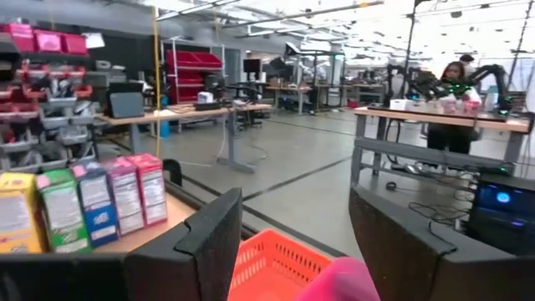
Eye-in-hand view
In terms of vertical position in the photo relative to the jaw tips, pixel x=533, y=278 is further down.
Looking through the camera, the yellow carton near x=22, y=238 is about 0.364 meters away.
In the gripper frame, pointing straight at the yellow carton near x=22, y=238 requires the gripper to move down.
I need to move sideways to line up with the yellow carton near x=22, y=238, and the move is 0.345 meters left.
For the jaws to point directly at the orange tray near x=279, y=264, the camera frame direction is down.
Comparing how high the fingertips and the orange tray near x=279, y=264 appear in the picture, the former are higher.
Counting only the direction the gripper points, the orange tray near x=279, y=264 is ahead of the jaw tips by 0.203 meters.
